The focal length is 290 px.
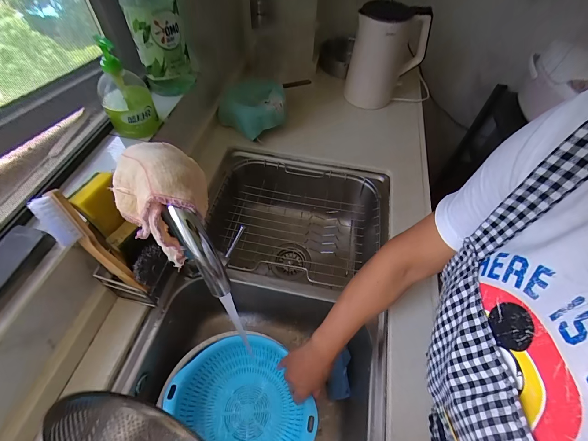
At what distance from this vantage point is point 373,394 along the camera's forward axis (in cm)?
49.3

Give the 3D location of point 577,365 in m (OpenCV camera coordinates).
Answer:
(0.176, 0.090, 0.180)

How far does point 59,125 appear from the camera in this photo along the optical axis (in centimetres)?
45.6

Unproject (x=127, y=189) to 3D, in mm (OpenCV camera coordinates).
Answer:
(-169, -32, 294)

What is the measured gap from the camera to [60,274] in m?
0.43

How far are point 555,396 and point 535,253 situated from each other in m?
0.10

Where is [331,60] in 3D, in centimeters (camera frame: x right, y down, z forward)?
(15.2, -64.8, 116.8)

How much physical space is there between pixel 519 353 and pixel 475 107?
1287mm

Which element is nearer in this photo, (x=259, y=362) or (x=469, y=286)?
(x=469, y=286)

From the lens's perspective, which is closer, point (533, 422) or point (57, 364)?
point (533, 422)

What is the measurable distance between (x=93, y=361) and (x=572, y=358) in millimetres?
607

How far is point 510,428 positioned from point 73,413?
17.00 inches

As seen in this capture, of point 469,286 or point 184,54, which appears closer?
point 469,286

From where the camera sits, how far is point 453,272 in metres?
0.30

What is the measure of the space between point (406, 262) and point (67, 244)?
1.541ft

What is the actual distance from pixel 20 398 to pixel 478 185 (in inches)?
24.42

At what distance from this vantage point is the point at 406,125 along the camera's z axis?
961 millimetres

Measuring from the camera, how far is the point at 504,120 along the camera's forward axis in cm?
117.1

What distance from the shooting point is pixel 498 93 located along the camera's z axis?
3.614 feet

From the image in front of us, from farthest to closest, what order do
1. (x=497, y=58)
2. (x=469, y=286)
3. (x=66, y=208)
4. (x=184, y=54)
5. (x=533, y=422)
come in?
1. (x=497, y=58)
2. (x=184, y=54)
3. (x=66, y=208)
4. (x=469, y=286)
5. (x=533, y=422)

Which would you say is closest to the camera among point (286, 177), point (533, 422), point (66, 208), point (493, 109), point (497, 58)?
point (533, 422)

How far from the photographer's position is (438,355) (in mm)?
297

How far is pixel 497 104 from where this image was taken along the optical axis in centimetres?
113.5
